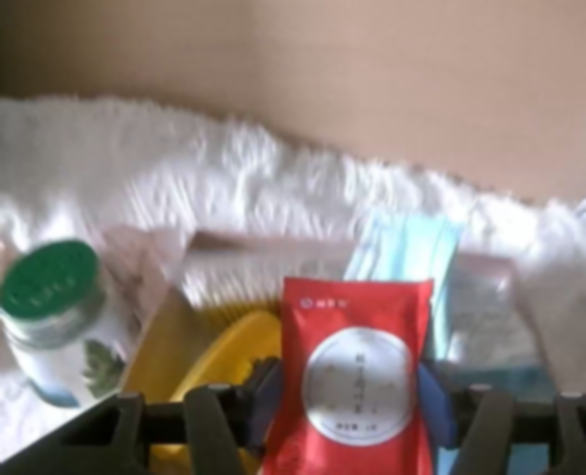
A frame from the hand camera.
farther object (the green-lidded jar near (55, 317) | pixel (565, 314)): pixel (565, 314)
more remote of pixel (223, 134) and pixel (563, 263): pixel (223, 134)
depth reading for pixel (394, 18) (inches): 9
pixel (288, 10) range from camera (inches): 10
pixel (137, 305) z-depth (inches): 9
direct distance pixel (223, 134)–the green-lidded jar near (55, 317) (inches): 7
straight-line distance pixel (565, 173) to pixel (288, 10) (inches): 9
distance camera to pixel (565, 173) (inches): 10
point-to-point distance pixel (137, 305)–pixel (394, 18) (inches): 9
